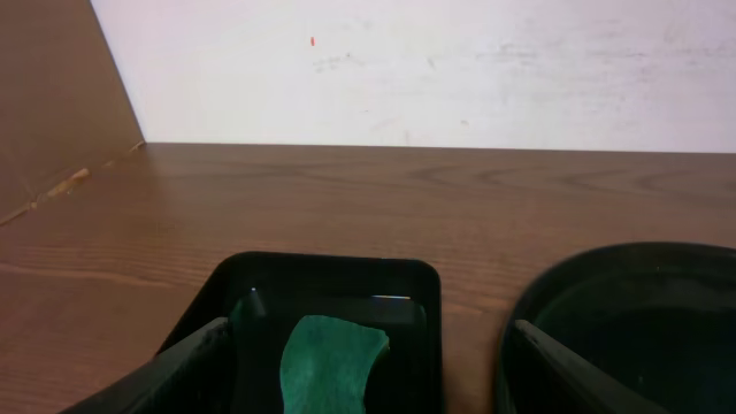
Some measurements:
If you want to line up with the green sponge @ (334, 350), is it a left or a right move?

left

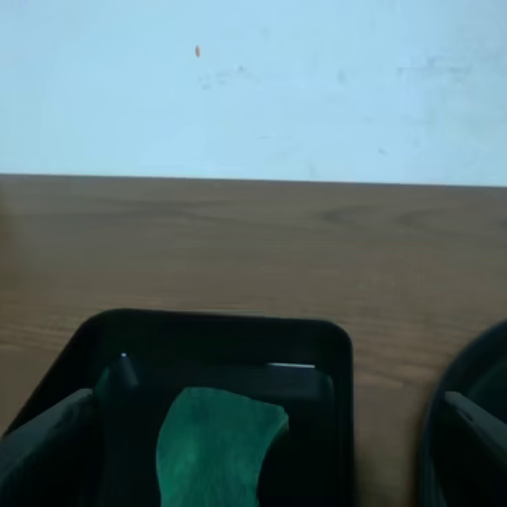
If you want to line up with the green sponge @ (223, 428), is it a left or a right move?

left

